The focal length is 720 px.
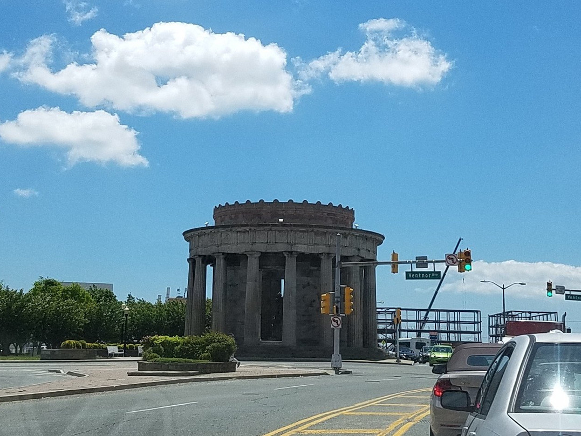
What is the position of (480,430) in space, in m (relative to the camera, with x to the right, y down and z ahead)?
(1.14, 1.27, 4.30)

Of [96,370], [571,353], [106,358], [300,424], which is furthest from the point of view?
[106,358]

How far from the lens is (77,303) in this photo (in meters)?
76.8

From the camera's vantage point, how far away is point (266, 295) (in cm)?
7419

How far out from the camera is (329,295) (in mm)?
37062

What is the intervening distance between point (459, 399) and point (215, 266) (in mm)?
61209

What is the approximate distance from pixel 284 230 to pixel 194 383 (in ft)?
123

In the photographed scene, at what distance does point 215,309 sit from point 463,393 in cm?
6110

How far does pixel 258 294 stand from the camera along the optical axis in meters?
62.7

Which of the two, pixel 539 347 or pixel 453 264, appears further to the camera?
pixel 453 264

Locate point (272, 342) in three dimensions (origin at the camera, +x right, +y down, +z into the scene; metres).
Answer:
(-1.52, 10.60, 61.41)

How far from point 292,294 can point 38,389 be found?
42.0m

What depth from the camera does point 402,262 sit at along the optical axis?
117 feet

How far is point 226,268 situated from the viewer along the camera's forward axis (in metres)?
69.8

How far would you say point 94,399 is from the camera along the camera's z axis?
63.0ft

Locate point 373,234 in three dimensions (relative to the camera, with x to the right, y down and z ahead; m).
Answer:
(7.57, 1.55, 65.68)

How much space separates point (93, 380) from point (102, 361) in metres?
21.4

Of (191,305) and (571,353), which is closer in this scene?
(571,353)

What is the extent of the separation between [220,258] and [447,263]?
33.6 m

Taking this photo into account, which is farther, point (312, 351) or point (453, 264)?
point (312, 351)

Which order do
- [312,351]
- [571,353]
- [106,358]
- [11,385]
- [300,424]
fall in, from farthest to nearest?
[312,351], [106,358], [11,385], [300,424], [571,353]

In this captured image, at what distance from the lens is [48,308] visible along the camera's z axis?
67.9 m

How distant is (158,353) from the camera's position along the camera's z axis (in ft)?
112
